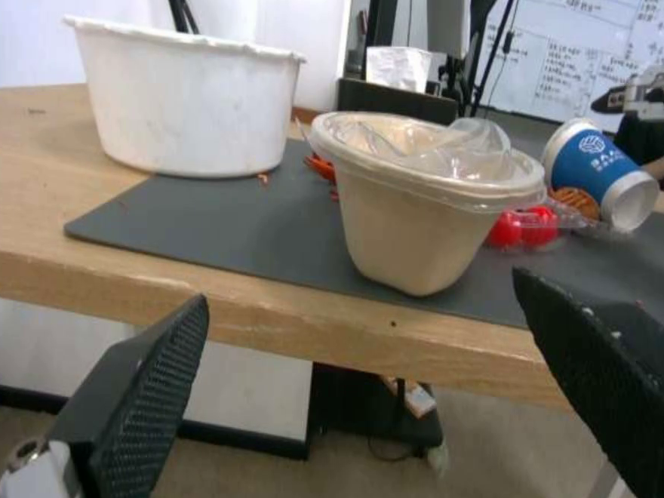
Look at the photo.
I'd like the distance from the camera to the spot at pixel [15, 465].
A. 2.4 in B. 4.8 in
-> A
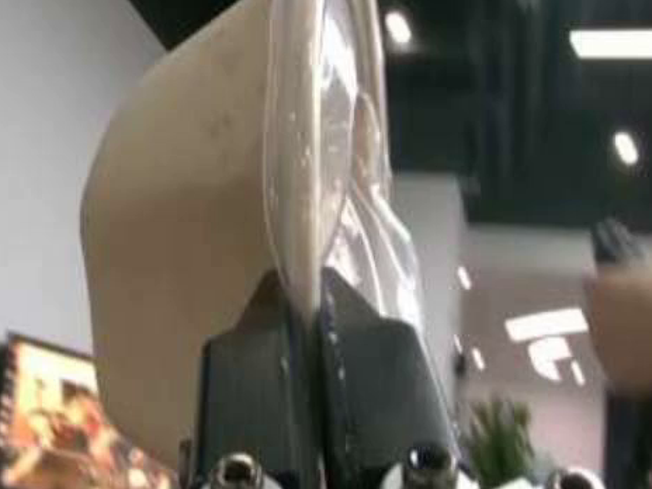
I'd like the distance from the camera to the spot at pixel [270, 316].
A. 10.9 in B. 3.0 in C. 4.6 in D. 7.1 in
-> C
